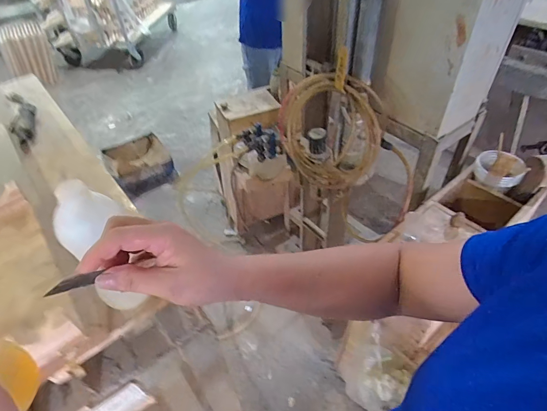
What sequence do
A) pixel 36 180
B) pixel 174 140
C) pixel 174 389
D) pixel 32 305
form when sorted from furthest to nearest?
pixel 174 140
pixel 174 389
pixel 36 180
pixel 32 305

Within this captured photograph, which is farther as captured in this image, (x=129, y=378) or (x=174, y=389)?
(x=174, y=389)

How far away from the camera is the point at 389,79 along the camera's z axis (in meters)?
0.84

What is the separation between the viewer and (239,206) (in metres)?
1.64

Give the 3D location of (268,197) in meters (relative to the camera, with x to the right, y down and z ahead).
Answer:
(-0.024, -0.037, 1.656)

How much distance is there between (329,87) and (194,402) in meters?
1.19

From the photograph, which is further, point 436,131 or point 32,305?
point 436,131

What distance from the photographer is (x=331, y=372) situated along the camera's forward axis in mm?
1347

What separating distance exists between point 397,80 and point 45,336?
846 millimetres

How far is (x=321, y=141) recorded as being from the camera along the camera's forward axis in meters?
0.99

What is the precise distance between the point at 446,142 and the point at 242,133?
57.4 cm

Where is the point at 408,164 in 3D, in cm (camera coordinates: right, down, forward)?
(35.0, -10.7, 90.7)

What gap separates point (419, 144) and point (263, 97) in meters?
0.76

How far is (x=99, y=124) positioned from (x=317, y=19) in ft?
7.01

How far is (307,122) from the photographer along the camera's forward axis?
1.23 m

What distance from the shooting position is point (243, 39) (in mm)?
1597

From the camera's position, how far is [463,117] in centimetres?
87.5

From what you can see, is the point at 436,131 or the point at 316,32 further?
the point at 316,32

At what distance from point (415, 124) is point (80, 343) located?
0.83 metres

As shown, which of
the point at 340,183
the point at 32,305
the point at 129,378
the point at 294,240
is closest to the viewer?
the point at 32,305

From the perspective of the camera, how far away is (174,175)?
2168 millimetres

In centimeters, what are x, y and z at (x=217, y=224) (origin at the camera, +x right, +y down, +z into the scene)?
(-31.5, 10.6, 197.3)

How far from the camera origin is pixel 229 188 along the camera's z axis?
5.241 feet
